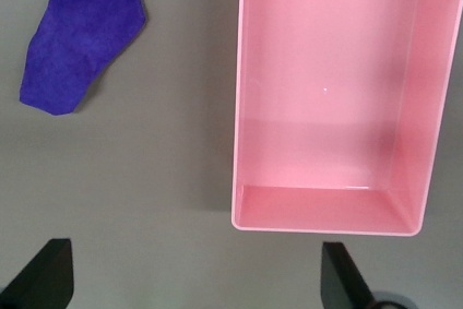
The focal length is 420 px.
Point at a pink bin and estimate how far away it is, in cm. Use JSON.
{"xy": [344, 54], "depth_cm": 56.6}
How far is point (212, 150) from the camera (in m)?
0.61
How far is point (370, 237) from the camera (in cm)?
65.0
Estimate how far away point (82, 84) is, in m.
0.57
